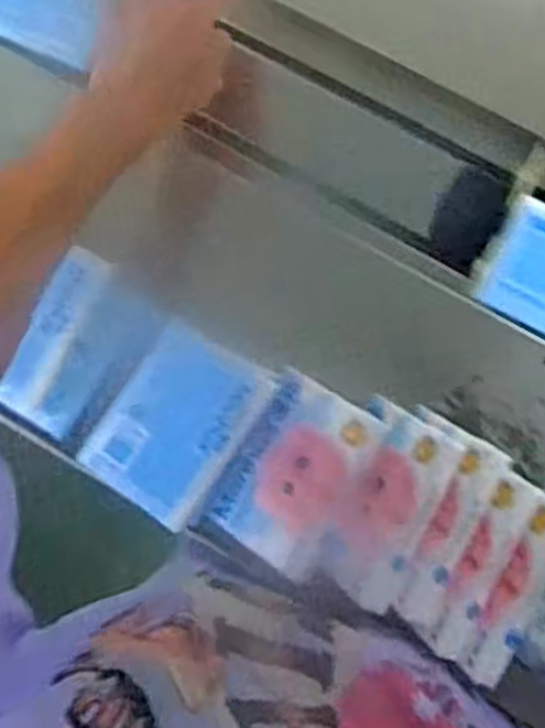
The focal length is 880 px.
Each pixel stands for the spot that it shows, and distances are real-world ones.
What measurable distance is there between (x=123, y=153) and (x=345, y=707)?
13.34 inches

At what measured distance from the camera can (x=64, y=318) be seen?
64.2cm

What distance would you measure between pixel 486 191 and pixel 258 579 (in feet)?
1.080

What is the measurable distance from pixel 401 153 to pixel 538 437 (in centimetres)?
24.5

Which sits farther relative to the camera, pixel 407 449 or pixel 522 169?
pixel 522 169

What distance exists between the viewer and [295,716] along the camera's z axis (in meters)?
0.395

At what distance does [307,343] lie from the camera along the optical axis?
761mm

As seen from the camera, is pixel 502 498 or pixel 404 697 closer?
pixel 404 697

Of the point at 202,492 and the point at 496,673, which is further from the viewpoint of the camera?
the point at 202,492

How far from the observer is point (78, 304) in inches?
25.33

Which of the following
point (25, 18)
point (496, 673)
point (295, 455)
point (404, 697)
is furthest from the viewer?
point (25, 18)

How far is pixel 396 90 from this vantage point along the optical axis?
67.0 centimetres

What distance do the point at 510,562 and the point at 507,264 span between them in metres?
0.210

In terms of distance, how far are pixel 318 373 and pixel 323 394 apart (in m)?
0.146

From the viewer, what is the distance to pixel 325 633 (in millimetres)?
445

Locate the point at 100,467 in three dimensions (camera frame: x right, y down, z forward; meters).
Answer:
(-0.115, 0.068, 0.626)

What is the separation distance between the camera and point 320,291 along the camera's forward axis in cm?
75.0

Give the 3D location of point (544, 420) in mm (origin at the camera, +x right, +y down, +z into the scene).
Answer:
(195, 40, 627)

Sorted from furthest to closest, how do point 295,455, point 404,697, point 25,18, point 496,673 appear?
point 25,18
point 295,455
point 496,673
point 404,697

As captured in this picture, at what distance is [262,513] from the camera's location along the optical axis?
0.620 metres

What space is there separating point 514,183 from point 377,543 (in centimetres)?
28.3

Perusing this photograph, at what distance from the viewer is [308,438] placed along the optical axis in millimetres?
610

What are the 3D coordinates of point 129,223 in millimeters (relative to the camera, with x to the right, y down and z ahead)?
(-127, -126, 783)
